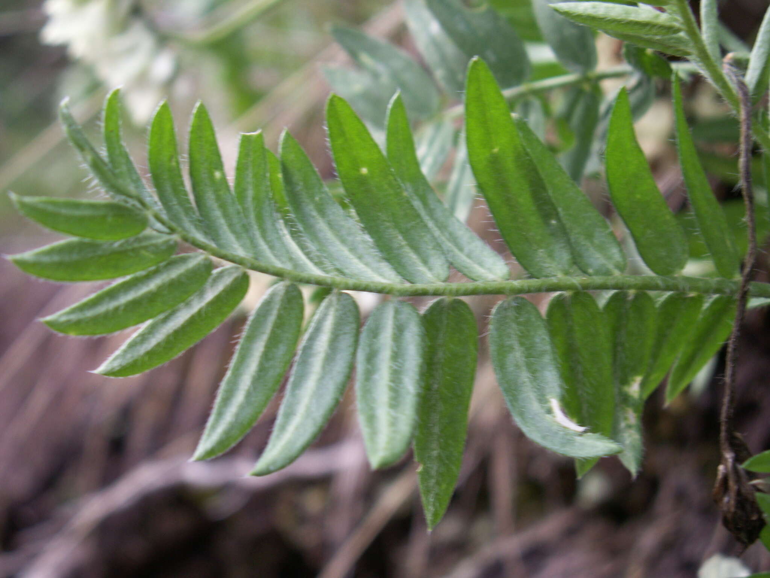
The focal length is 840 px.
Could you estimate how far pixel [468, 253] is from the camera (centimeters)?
7.4

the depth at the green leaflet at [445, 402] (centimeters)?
6.9

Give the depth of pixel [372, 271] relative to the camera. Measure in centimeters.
7.2

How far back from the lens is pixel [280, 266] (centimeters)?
7.1

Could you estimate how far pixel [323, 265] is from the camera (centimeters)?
7.2

